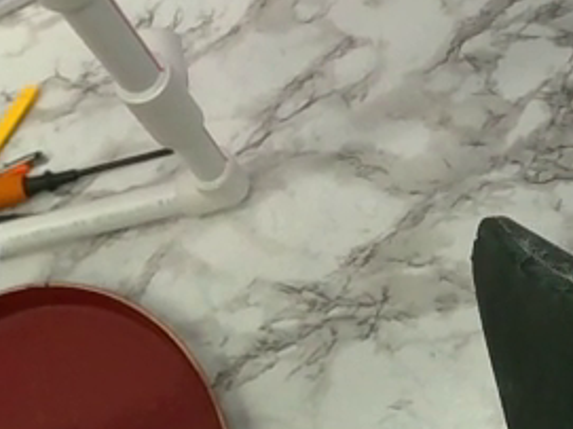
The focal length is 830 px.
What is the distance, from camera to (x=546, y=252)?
0.123 metres

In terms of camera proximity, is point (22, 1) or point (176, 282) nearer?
point (176, 282)

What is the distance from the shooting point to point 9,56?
71.9 centimetres

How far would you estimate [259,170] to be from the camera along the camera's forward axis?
0.615 metres

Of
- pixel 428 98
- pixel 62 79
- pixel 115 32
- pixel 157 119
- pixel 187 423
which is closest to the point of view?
pixel 115 32

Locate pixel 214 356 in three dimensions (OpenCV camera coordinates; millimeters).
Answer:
(-49, 95, 575)

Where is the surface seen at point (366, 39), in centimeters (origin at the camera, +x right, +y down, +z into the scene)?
(6.1, -13.5, 63.0)

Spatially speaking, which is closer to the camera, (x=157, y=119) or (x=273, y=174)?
(x=157, y=119)

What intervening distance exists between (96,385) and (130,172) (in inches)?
6.38

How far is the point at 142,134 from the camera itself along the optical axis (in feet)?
2.139

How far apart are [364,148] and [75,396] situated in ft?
0.880

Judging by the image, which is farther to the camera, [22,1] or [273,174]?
[22,1]

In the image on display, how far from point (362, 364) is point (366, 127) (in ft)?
0.555

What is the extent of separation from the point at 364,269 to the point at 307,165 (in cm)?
8.9

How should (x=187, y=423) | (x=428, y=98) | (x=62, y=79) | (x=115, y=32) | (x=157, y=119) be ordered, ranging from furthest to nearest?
(x=62, y=79) → (x=428, y=98) → (x=187, y=423) → (x=157, y=119) → (x=115, y=32)

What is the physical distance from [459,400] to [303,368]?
10.1cm

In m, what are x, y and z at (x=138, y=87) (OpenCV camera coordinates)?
(-0.081, -0.069, 0.446)

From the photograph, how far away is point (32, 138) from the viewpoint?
68.0cm

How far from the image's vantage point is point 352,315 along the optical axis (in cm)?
56.0

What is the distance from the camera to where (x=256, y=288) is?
23.01 inches

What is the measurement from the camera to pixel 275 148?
617mm

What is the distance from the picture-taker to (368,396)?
540 millimetres

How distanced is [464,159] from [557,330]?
47.8 cm
